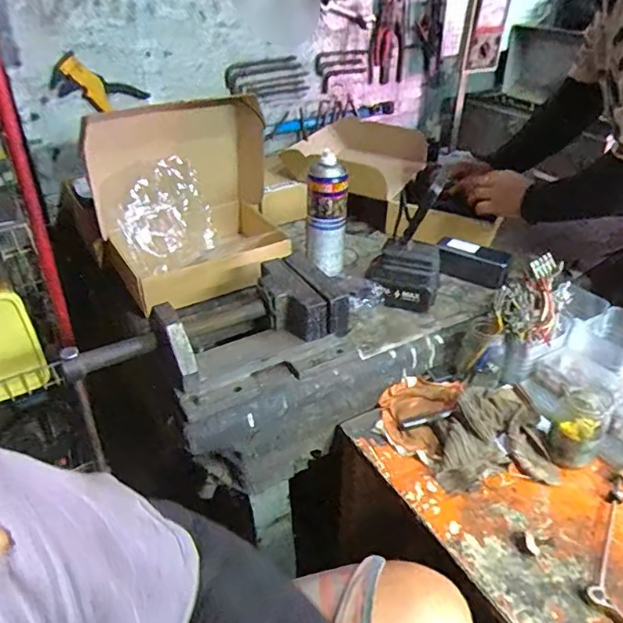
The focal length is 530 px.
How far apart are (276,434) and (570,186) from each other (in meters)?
0.595

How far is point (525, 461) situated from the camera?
2.242 ft

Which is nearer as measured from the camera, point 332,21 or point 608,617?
point 608,617

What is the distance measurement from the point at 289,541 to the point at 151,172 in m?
0.637

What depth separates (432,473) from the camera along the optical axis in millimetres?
670

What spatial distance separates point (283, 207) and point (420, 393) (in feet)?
1.656

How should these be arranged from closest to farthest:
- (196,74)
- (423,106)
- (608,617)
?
(608,617) → (196,74) → (423,106)

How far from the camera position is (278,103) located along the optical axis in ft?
3.994

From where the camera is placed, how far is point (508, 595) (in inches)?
21.61

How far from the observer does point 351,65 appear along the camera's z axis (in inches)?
50.24

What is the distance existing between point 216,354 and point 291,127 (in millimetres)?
732

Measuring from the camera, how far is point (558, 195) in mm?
845

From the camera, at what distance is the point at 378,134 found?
1331 millimetres

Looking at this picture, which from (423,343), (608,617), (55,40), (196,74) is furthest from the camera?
(196,74)

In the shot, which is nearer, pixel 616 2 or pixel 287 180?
pixel 616 2

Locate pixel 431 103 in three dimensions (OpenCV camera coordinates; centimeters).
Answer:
(34.0, -58.5, 149.0)

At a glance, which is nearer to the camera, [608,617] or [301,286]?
[608,617]

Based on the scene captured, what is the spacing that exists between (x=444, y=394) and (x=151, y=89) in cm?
81.5

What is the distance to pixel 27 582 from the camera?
21.7 cm

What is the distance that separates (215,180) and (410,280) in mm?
427

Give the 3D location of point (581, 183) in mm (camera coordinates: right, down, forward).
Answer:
(423, -200, 828)

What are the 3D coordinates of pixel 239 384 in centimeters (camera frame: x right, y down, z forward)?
(-9.3, 9.5, 68.6)

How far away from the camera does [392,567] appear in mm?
517
